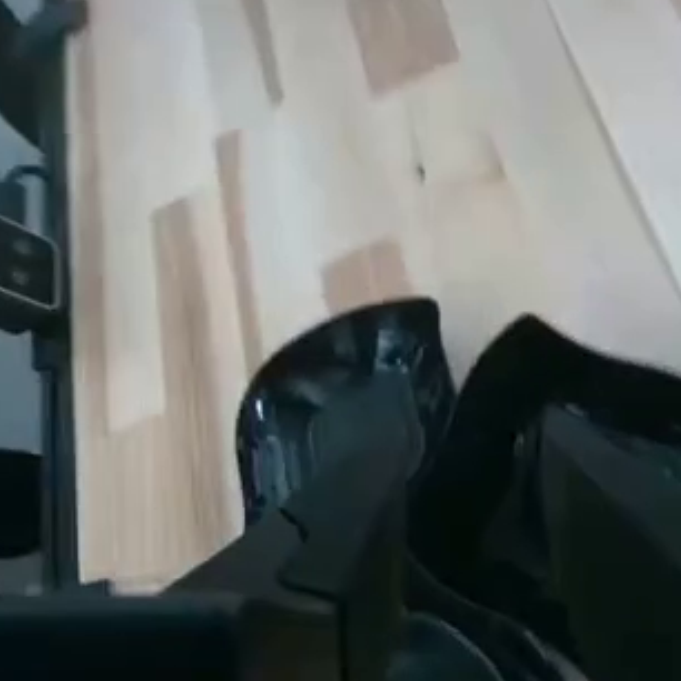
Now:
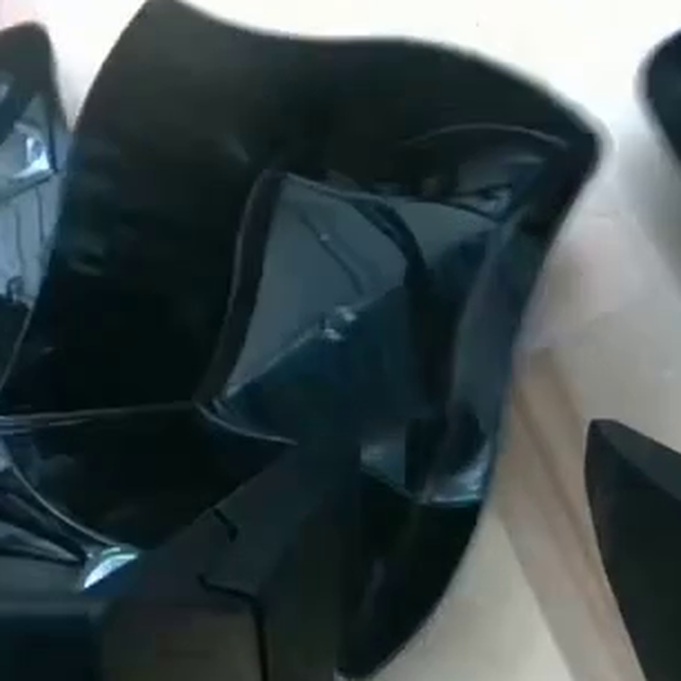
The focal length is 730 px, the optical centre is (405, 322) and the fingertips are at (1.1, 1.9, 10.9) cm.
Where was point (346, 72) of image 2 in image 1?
[629, 379]
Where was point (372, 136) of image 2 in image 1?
[640, 412]
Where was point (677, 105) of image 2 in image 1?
out of view
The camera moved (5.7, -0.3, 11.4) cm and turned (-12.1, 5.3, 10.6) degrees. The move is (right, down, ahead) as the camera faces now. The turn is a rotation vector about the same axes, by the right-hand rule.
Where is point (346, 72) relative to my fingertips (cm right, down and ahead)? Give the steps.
Match in image 1: (629, 379)
Lens distortion: small
With the camera's turn undone = (629, 379) rotated by (12.1, -5.3, -10.6) degrees = (552, 190)
Shift in x = 552 - 346 = 206 px
Pixels from centre = 552 - 405 = 147 px
Depth = (focal length · move right - pixels from centre · move ahead) / shift = (730 · 5.7 - 147 · 11.4) / 206 = (4161 - 1675.8) / 206 = 2485.2 / 206 = 12.1 cm
Right of the camera = (x - centre x) · depth / focal length = (346 - 405) · 12.1 / 730 = -1.0 cm
Down from the camera = (y - centre y) · depth / focal length = (72 - 322) · 12.1 / 730 = -4.1 cm
Offset = (right, down, depth) - fingertips = (-1.0, -4.1, 12.1) - (1.1, 1.9, 10.9) = (-2.1, -6.0, 1.2) cm
Would the fingertips close on that exact spot? no
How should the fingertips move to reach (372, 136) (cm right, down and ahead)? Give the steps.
Match in image 1: (640, 412)
Lens distortion: small
With the camera's turn undone = (640, 412) rotated by (12.1, -5.3, -10.6) degrees = (566, 220)
Shift in x = 566 - 372 = 194 px
Pixels from centre = 566 - 405 = 161 px
Depth = (focal length · move right - pixels from centre · move ahead) / shift = (730 · 5.7 - 161 · 11.4) / 194 = (4161 - 1835.4) / 194 = 2325.6 / 194 = 12.0 cm
Right of the camera = (x - centre x) · depth / focal length = (372 - 405) · 12.0 / 730 = -0.5 cm
Down from the camera = (y - centre y) · depth / focal length = (136 - 322) · 12.0 / 730 = -3.1 cm
Offset = (right, down, depth) - fingertips = (-0.5, -3.1, 12.0) - (1.1, 1.9, 10.9) = (-1.6, -5.0, 1.1) cm
Would the fingertips close on that exact spot? no
